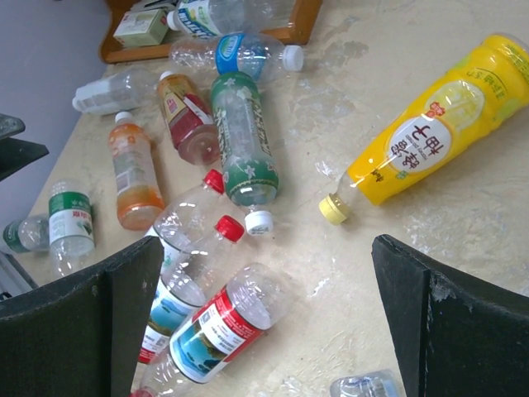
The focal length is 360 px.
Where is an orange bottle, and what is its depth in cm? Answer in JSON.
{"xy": [140, 203], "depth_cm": 48.2}
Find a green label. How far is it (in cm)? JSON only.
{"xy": [11, 239], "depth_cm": 63.3}
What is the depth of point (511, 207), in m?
0.31
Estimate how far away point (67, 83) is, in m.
0.75
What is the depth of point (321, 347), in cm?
35.3
